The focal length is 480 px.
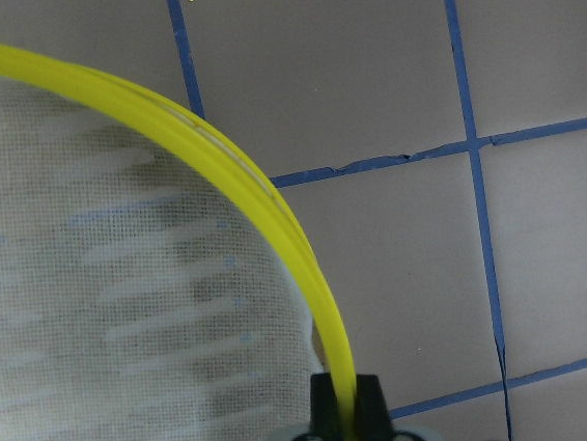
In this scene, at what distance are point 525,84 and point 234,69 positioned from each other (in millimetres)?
263

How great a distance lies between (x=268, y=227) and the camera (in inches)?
5.21

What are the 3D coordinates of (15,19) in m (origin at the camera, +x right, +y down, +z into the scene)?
(-0.219, -0.158, 0.387)

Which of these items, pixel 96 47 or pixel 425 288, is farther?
pixel 425 288

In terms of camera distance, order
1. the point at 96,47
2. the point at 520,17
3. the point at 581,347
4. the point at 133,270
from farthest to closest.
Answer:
the point at 581,347, the point at 520,17, the point at 96,47, the point at 133,270

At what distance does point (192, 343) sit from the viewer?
6.76 inches

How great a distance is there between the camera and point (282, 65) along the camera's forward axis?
41.3 centimetres

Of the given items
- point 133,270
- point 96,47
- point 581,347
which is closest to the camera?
point 133,270

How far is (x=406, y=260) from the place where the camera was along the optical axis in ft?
1.446

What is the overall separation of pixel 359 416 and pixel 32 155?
0.420ft

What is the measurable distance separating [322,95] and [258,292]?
289mm

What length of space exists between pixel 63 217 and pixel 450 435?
1.422 feet

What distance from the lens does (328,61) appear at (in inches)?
16.40

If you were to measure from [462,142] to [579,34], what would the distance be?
14.9 centimetres

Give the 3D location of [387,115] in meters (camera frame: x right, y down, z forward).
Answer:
(0.083, -0.093, 0.426)

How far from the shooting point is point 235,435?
6.89 inches

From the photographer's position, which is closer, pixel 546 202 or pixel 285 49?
pixel 285 49

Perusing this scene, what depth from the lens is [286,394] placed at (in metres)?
0.168

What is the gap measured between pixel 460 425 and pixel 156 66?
0.432 metres

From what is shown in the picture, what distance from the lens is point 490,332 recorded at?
457mm

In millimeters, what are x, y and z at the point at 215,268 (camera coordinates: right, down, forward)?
(-27, 16, 165)

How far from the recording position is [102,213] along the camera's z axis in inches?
6.32
